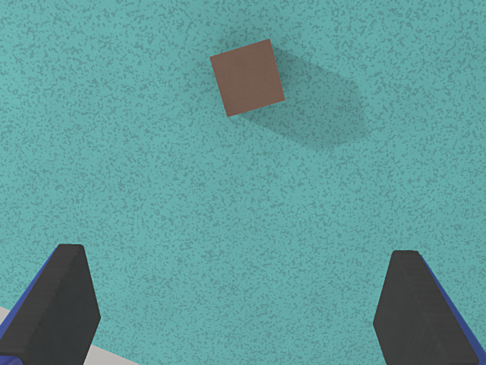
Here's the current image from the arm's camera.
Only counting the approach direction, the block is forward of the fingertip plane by 12.2 cm.
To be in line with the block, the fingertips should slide 0.4 cm right.
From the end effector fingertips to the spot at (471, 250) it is 21.8 cm.
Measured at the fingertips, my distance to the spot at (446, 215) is 19.9 cm.
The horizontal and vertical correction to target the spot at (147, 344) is 6.2 cm left and 16.4 cm down.
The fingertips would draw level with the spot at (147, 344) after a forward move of 10.5 cm.
